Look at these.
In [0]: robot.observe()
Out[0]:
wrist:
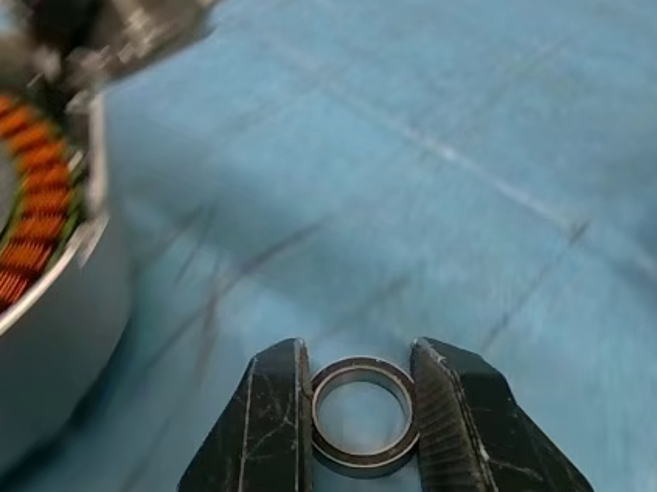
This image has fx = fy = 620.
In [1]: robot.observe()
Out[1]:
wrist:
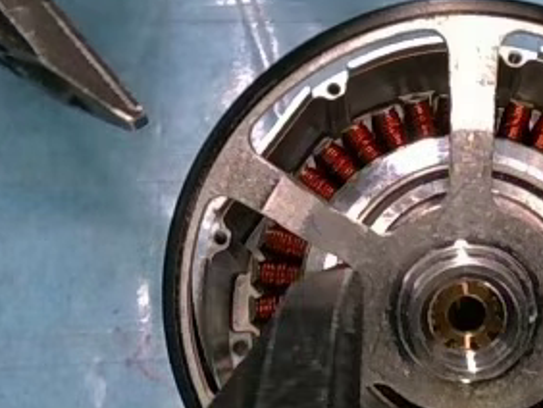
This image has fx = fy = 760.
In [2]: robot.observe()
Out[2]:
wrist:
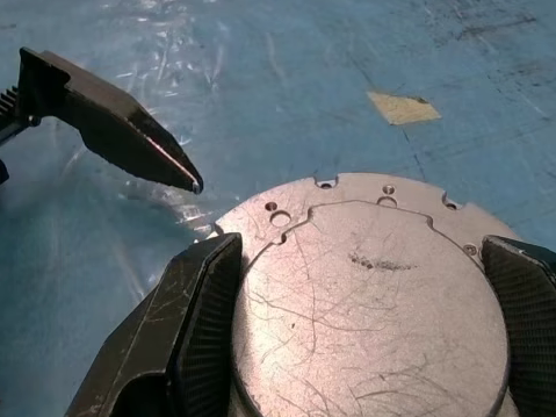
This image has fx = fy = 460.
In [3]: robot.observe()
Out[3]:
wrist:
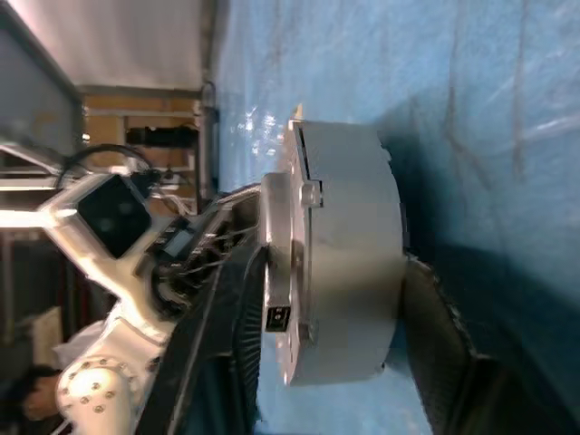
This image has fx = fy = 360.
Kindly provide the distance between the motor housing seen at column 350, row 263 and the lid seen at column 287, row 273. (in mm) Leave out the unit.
18
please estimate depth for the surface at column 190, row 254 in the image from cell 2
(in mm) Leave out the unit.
89
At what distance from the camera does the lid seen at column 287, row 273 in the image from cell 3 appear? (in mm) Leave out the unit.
94
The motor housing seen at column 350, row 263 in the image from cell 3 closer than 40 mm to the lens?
No
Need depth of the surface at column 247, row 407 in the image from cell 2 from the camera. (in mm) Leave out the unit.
78
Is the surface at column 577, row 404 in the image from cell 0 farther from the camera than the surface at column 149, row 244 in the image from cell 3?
No
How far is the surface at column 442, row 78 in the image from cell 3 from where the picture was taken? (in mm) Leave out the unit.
94
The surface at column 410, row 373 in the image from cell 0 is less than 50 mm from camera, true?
No
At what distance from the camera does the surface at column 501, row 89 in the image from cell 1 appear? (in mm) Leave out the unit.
103
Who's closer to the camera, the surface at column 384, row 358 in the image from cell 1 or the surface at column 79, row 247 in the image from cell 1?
surface at column 384, row 358 in the image from cell 1
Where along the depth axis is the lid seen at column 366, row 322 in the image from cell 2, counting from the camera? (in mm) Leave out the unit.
85
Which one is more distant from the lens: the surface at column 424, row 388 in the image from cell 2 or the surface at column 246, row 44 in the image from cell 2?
surface at column 246, row 44 in the image from cell 2
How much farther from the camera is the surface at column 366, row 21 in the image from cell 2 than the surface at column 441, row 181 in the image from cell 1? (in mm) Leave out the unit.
149
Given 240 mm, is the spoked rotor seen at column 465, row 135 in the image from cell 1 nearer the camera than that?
Yes
